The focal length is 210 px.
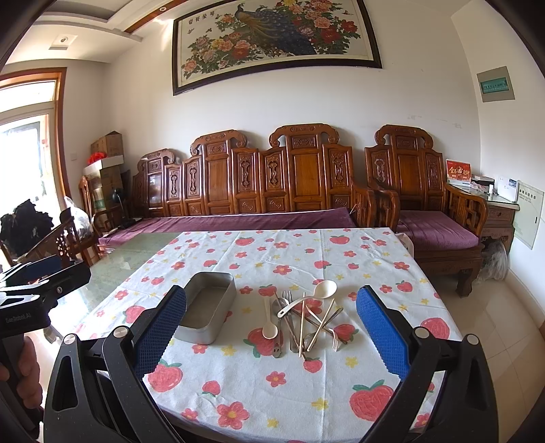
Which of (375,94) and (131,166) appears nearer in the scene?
(375,94)

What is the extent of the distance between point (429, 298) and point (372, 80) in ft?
5.20

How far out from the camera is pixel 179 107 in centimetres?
155.2

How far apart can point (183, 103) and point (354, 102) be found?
1.46 meters

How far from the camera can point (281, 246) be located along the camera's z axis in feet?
2.60

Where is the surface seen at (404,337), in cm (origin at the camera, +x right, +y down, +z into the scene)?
(5.4, 4.4, 6.5)

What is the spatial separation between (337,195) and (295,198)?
31.0 cm

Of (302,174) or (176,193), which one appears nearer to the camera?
(302,174)

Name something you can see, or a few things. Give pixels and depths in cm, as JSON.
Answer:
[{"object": "ladle", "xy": [325, 289], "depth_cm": 51.2}, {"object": "table", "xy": [273, 392], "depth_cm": 27.8}, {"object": "utensils", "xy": [302, 320], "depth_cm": 42.5}]

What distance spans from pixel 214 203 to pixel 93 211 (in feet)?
4.12

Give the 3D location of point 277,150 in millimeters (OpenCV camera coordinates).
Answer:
(46, -599, 1505)

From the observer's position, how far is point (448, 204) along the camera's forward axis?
1172 mm

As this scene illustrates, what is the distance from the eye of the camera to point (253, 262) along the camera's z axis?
702mm

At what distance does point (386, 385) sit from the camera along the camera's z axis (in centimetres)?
24.6

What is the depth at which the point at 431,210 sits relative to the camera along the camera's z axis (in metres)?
1.26

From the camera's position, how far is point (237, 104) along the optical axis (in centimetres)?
146.8

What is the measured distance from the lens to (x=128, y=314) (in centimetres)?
46.5

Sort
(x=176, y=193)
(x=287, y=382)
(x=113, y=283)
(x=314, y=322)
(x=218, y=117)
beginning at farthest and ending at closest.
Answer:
(x=176, y=193)
(x=218, y=117)
(x=113, y=283)
(x=314, y=322)
(x=287, y=382)
